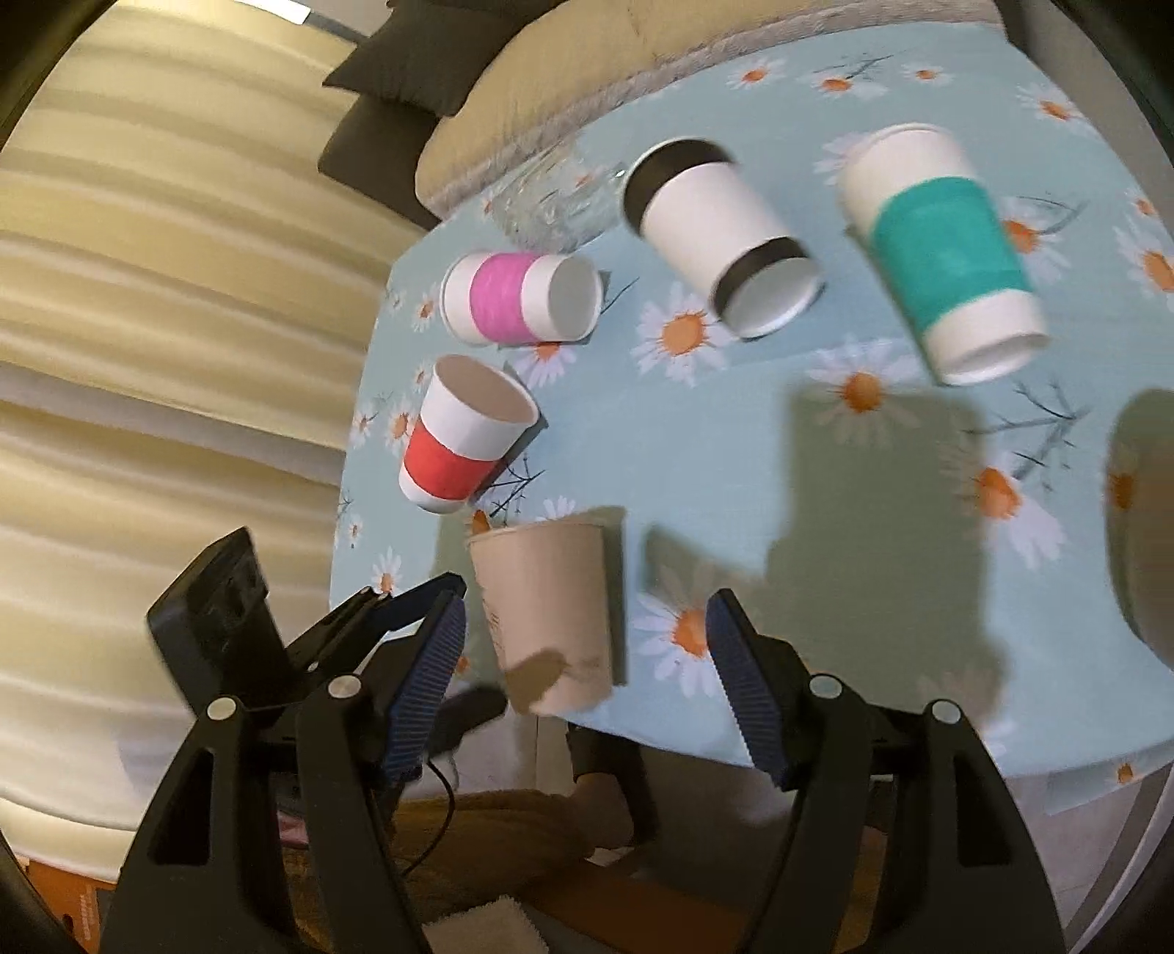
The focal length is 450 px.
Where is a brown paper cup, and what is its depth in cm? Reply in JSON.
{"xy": [540, 574], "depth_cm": 19.3}
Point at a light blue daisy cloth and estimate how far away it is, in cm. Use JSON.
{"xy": [927, 538], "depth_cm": 14.2}
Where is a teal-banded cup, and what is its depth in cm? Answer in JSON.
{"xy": [915, 200], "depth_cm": 10.3}
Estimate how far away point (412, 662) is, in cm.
8.1
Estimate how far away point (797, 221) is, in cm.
19.9
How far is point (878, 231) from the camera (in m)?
0.127
